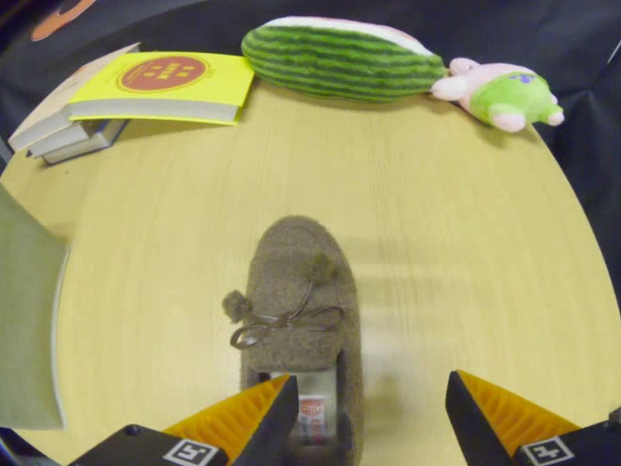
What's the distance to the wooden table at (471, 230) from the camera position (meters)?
0.302
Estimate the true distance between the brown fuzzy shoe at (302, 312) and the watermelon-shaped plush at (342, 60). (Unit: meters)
0.335
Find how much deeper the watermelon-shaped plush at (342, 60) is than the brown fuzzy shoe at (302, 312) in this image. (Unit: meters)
0.130
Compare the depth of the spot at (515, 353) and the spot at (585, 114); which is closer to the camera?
spot at (515, 353)
